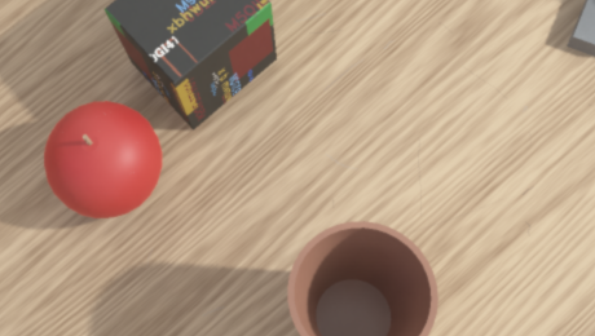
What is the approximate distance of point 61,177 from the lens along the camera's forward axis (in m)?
0.436

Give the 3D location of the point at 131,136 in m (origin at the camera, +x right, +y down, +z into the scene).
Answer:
(-0.089, -0.017, 0.440)

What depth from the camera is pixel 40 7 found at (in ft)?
1.721

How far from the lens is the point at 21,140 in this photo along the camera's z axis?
49.9cm

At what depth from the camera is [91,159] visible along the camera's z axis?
0.431m

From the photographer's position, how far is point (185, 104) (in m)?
0.458

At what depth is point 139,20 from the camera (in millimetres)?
437

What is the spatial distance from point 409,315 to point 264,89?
166 millimetres

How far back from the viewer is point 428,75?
1.659ft

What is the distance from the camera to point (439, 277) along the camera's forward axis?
1.547 ft

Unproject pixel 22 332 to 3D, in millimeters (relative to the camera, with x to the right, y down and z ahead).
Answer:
(-157, 94, 466)

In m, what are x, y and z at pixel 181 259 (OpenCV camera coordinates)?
(-0.067, 0.052, 0.477)

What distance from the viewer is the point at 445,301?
46.8cm
